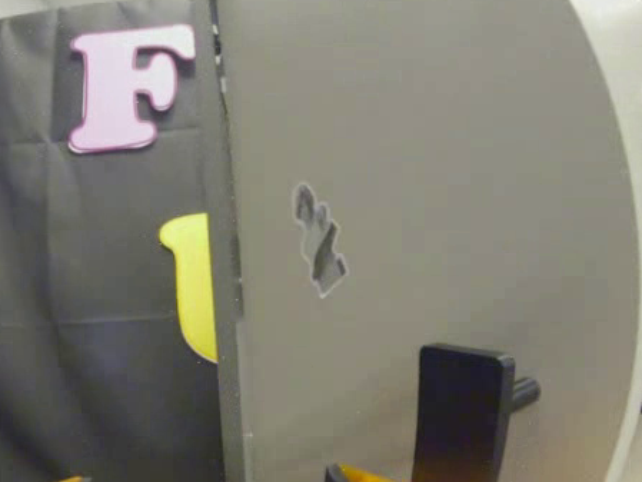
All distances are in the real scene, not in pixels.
Q1. how far between the point at (186, 241) and the point at (43, 37)
Use a full sentence.
A1. In the real scene, the point at (186, 241) and the point at (43, 37) are separated by 26.8 inches, point to point.

Q2. what is distance between the point at (259, 459) and the point at (305, 175)
Use a full sentence.
A2. The point at (259, 459) and the point at (305, 175) are 9.6 inches apart.

Q3. Checking: how far is the point at (76, 196) from my camera right now? Use a full sentence.
A3. The range from the camera to the point at (76, 196) is 31.8 inches.

Q4. Seen from the camera, which is farther off, the point at (152, 122) or the point at (305, 175)? Use a full sentence.
A4. Of the point at (152, 122) and the point at (305, 175), the one farther from the camera is the point at (152, 122).

Q5. Between the point at (186, 241) and the point at (259, 459), which is further from where the shot was taken? Use a full sentence.
A5. When the point at (259, 459) and the point at (186, 241) are compared by camera distance, the farther is the point at (186, 241).

Q6. What distance separates the point at (143, 0) from the camera? Use a full sentence.
A6. The camera sees the point at (143, 0) at a depth of 36.8 inches.

